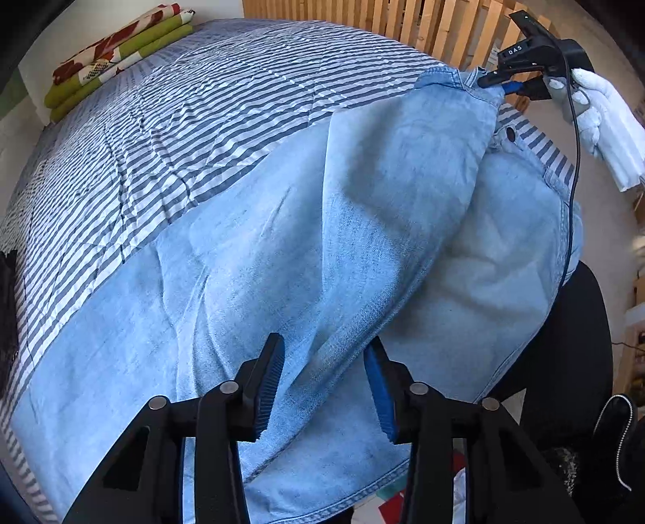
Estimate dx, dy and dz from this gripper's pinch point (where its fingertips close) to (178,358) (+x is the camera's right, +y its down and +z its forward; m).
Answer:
(-0.106, 0.027, 0.022)

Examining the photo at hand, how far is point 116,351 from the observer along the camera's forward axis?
0.512 feet

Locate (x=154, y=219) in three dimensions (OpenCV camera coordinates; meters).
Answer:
(-0.190, -0.063, 0.228)

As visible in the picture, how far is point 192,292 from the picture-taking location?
0.17m

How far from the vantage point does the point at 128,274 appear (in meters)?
0.18

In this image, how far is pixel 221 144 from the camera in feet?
0.87

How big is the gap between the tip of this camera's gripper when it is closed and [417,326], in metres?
0.07

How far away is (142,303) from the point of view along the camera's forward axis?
0.17 m

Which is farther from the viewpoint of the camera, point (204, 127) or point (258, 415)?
point (204, 127)

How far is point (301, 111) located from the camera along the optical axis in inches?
11.46

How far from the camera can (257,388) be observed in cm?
7.5

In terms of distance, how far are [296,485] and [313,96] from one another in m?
0.45

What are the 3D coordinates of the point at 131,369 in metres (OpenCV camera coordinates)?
(-0.162, 0.080, 0.152)

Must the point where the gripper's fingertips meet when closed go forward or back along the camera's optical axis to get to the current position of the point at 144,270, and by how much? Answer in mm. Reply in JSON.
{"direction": "forward", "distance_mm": 56}

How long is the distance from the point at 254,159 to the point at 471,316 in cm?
26.9

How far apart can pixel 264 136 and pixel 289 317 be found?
0.784 feet

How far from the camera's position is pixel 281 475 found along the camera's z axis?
122mm

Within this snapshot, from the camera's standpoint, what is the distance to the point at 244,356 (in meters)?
0.14

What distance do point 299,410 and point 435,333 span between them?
0.10 meters

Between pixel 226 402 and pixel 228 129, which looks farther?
pixel 228 129

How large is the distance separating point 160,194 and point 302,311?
0.769ft

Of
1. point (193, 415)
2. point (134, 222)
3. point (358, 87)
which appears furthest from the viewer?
point (358, 87)

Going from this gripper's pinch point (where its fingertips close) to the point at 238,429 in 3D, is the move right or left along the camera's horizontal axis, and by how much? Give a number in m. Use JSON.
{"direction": "left", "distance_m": 0.025}

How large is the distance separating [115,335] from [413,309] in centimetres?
25.3

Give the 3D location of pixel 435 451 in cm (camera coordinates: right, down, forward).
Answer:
(2.8, 4.3, 4.5)

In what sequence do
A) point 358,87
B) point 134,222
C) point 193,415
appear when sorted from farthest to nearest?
1. point 358,87
2. point 134,222
3. point 193,415

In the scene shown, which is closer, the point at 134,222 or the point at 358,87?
the point at 134,222
